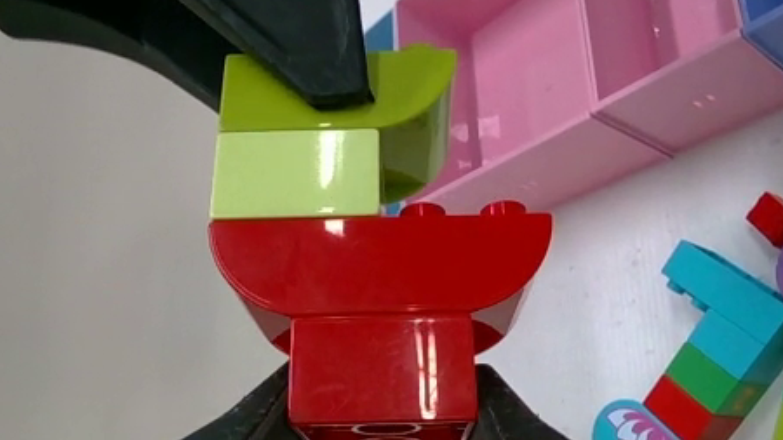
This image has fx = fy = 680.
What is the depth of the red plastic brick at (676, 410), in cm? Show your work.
True span ≈ 4.1 cm
Endpoints: (649, 395), (728, 439)
Span in pixels = √((728 − 649)² + (439 − 395)²) = 90 px
Depth = focal length × true span / span in pixels = 680 × 4.1 / 90 = 31.0 cm
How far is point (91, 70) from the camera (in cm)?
58.8
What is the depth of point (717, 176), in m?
0.352
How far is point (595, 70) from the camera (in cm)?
33.7
